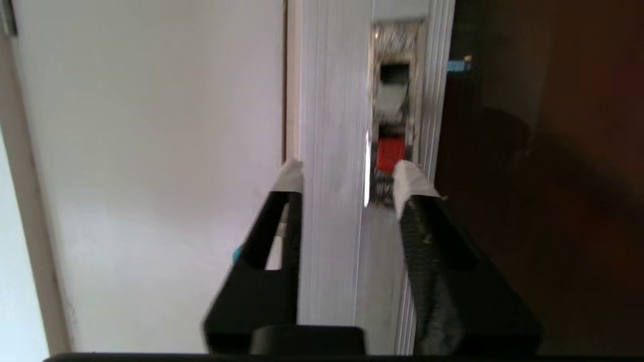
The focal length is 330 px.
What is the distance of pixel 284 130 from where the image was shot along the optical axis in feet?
1.388

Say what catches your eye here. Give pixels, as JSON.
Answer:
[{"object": "red latch", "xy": [391, 154]}]
